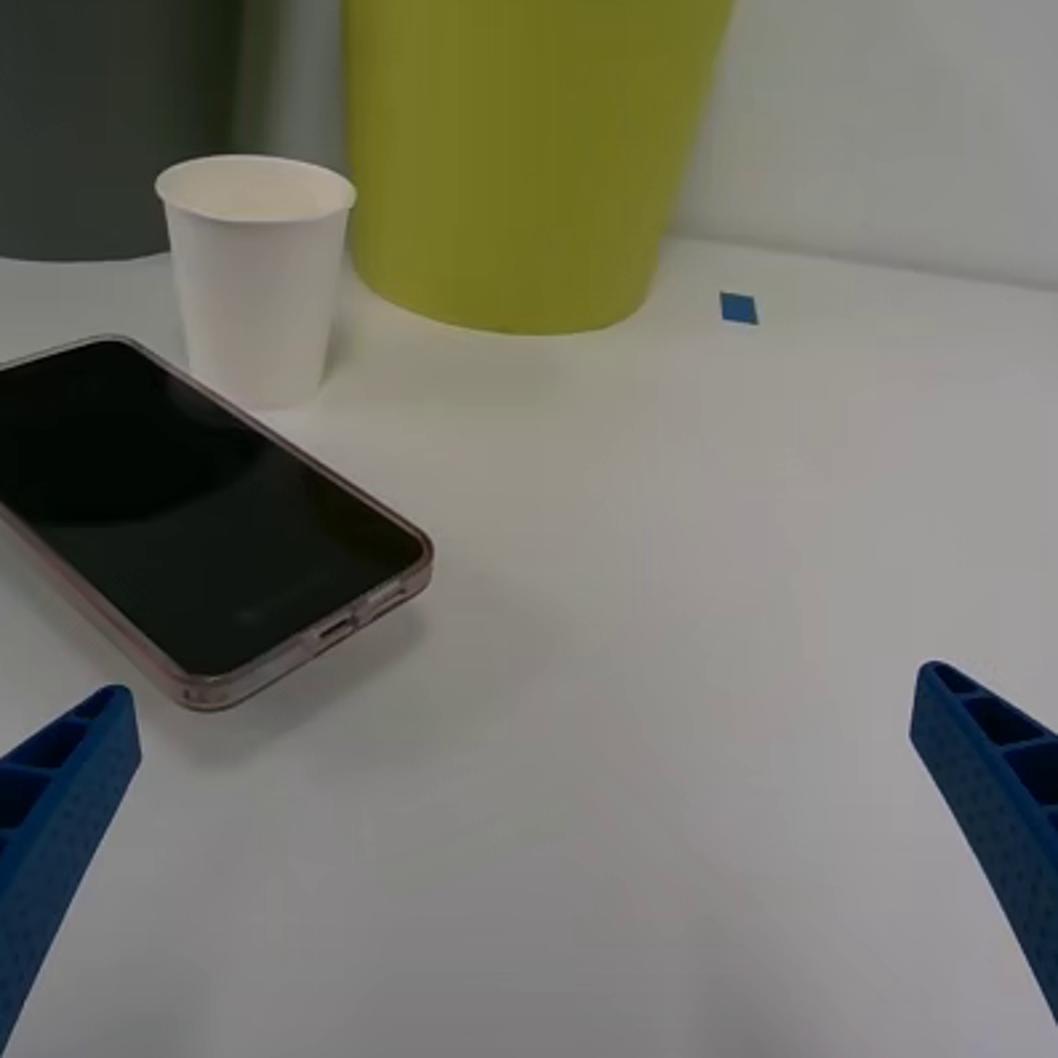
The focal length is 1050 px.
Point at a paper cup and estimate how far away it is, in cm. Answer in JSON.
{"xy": [257, 267], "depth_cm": 36.8}
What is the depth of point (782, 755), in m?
0.286
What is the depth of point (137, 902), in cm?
22.5
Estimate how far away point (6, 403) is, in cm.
31.9
